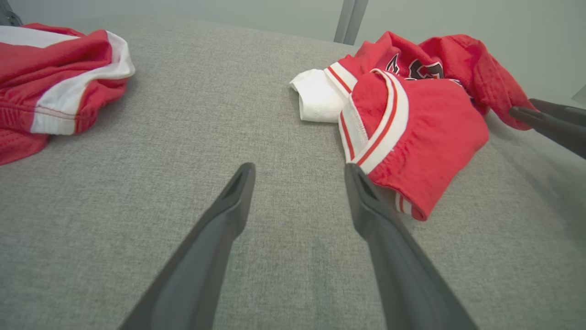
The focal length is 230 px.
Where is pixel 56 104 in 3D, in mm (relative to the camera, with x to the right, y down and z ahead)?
(-160, -36, 142)

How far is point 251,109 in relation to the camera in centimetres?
20.8

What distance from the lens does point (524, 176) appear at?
20.8 cm

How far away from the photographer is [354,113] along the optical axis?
181mm

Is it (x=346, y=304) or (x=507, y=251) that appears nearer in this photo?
(x=346, y=304)

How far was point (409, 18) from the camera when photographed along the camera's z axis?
2.147ft

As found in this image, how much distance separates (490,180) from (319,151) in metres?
0.159

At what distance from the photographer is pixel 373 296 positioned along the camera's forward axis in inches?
5.13

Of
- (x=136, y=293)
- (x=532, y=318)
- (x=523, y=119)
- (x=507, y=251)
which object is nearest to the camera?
(x=136, y=293)

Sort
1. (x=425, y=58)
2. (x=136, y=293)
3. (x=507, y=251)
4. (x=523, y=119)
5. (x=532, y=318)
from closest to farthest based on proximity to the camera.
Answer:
1. (x=136, y=293)
2. (x=532, y=318)
3. (x=507, y=251)
4. (x=523, y=119)
5. (x=425, y=58)

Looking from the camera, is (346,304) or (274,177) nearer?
(346,304)

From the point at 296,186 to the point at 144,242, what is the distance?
0.328ft

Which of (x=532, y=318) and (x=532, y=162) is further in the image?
(x=532, y=162)

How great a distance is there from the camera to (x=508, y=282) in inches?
5.74

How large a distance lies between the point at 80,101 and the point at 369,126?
0.208 meters

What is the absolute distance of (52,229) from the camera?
4.77 inches

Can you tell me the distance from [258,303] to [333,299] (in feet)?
0.140

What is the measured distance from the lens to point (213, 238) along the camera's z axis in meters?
0.069

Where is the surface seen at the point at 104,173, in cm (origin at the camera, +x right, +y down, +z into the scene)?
(-12.8, 1.0, 14.7)

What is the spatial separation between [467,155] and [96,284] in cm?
24.0

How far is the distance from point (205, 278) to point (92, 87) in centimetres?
17.3

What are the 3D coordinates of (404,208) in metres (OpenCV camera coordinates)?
(0.078, 0.035, 0.156)

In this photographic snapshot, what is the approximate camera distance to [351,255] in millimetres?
141
